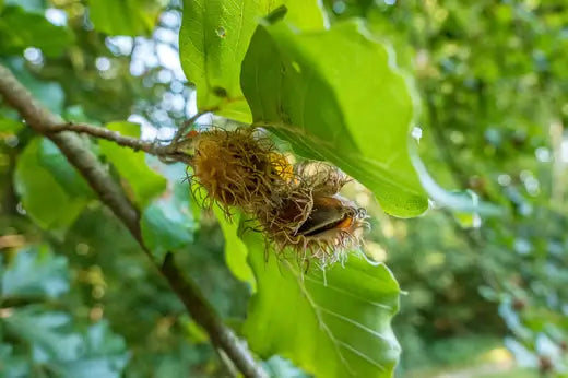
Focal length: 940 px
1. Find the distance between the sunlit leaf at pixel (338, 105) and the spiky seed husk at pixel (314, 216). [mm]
Roughly 50 millimeters
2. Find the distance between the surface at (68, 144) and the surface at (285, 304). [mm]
Roughly 86 millimeters
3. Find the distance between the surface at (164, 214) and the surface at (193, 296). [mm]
Roughly 28 millimeters
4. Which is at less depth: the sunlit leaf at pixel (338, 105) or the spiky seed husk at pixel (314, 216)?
The sunlit leaf
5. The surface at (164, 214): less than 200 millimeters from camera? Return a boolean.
False
